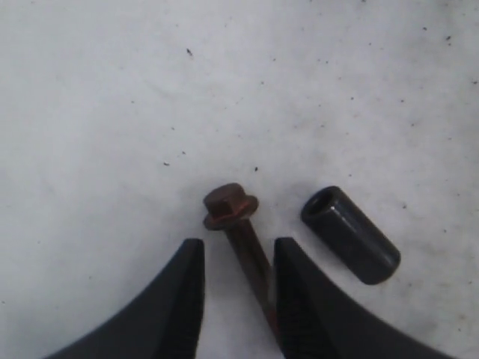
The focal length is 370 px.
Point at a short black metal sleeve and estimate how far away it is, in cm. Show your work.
Position in the image: (330, 213)
Endpoints: (313, 196), (391, 275)
Span in the image = sqrt((391 - 313)^2 + (275 - 196)^2) = 111 px
Real span: about 3.8 cm
Depth = focal length * real span / span in the image = 370 * 3.8 / 111 = 12.7 cm
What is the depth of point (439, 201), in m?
0.141
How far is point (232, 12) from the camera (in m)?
0.125
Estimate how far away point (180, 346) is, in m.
0.076
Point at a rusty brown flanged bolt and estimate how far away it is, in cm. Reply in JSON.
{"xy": [228, 205], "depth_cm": 12.1}
